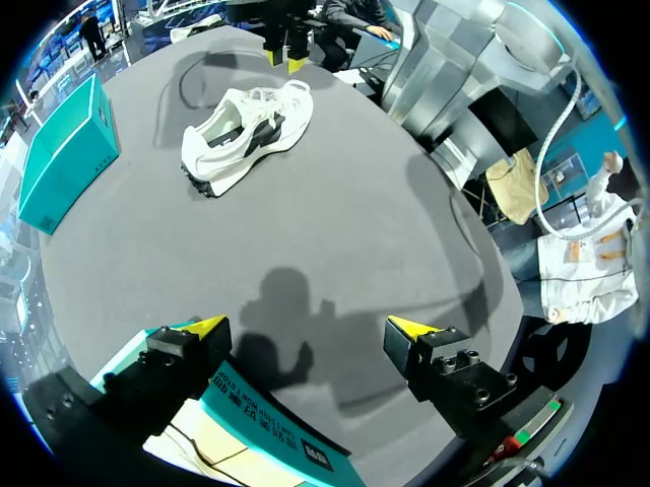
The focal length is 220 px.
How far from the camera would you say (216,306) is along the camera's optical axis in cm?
28.2

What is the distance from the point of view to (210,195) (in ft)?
1.054

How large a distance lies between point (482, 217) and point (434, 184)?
4.999 feet

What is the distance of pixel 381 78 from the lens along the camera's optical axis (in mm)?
857

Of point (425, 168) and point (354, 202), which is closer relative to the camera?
point (354, 202)

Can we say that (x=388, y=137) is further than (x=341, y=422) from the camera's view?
Yes

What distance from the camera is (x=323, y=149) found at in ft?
1.299

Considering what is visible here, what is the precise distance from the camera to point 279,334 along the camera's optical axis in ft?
0.957

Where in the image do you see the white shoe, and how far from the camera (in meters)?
(244, 137), 0.272 meters

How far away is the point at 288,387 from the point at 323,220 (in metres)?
0.273

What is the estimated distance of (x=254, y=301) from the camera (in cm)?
29.7

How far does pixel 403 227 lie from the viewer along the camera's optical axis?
385mm

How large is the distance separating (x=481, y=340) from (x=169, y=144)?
0.823 m

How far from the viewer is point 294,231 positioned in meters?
0.339

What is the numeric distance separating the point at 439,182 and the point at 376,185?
188mm

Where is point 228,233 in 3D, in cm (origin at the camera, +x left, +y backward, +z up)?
(14.1, -31.5, 1.4)

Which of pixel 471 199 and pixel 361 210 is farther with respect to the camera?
pixel 471 199

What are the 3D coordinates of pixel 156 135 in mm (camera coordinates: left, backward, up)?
(356, -329, 238)
